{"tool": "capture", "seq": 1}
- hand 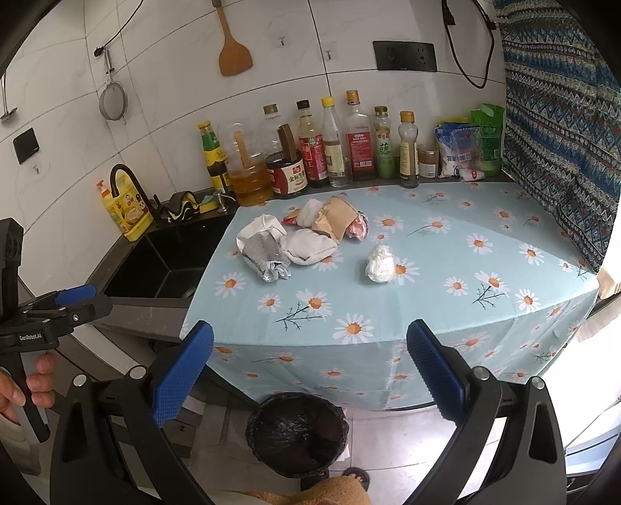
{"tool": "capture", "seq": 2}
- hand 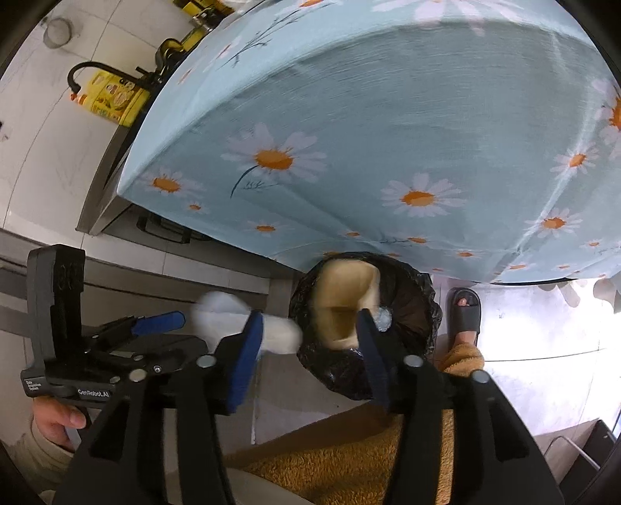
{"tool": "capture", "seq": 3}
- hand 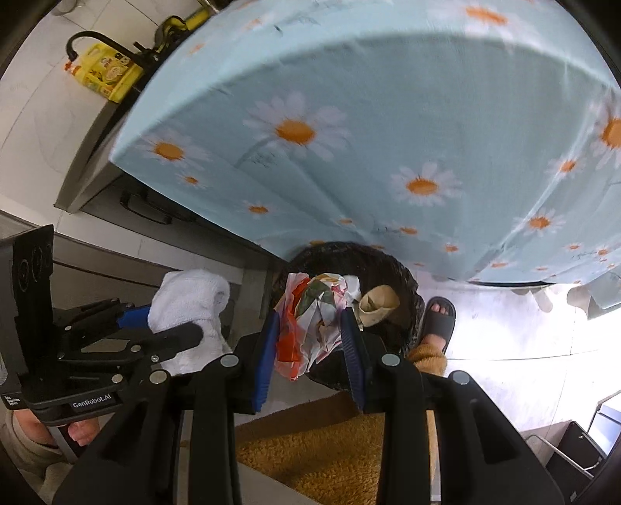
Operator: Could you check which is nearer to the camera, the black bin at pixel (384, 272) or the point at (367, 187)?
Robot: point at (367, 187)
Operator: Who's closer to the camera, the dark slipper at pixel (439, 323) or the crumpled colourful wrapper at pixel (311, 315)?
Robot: crumpled colourful wrapper
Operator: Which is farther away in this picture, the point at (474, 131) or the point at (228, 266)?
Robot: point at (228, 266)
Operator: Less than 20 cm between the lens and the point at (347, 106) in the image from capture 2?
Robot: Yes
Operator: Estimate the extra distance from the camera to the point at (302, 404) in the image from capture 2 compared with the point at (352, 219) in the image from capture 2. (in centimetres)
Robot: 70.1
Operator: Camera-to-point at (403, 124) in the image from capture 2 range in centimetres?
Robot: 8.5
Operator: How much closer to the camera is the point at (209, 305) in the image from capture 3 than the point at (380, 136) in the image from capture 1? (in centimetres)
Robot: 39.2
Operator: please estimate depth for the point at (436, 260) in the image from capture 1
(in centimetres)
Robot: 37.5
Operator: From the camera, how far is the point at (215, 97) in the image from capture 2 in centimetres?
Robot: 8.4
